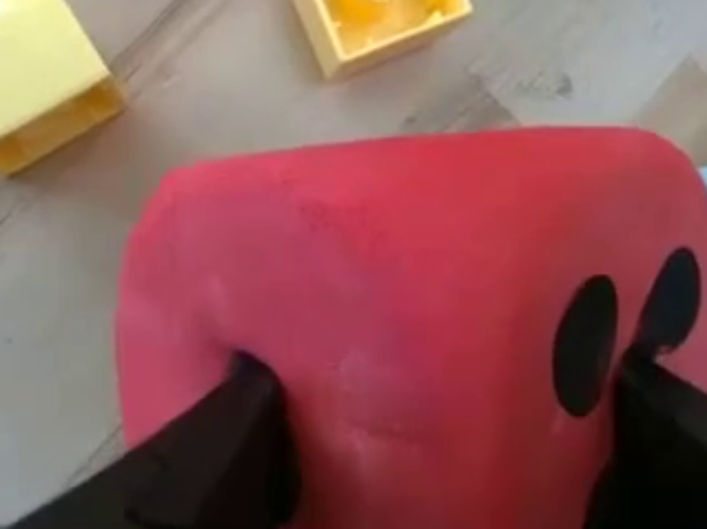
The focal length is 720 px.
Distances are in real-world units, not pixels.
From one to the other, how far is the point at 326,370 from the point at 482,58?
112mm

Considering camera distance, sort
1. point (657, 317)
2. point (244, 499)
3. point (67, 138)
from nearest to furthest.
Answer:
point (244, 499) → point (657, 317) → point (67, 138)

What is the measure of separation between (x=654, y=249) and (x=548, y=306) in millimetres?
25

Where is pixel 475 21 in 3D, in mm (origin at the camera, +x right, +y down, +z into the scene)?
(29, -58, 168)

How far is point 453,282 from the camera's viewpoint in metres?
0.073

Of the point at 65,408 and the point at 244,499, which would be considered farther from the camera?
the point at 65,408

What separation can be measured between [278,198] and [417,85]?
0.298 feet

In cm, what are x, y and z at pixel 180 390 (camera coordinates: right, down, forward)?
(-2.5, 1.9, 10.7)

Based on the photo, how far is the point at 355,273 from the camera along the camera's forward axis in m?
0.077

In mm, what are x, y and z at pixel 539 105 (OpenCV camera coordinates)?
(45, -39, 173)

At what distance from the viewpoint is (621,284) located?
0.284 feet

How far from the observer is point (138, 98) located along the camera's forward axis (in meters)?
0.156

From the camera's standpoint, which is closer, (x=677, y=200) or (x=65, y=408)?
(x=677, y=200)

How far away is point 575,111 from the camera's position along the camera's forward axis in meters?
0.175

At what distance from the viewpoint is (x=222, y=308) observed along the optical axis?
0.317 feet

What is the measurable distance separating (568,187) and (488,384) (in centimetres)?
2.4

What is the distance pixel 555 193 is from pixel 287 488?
0.047 m

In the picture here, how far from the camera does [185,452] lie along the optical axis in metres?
0.073

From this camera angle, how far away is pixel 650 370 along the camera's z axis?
91 mm

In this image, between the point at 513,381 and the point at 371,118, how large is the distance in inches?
4.06

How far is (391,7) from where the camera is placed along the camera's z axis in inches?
5.78

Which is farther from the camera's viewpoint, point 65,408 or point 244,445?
point 65,408

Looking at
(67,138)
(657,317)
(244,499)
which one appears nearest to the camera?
(244,499)
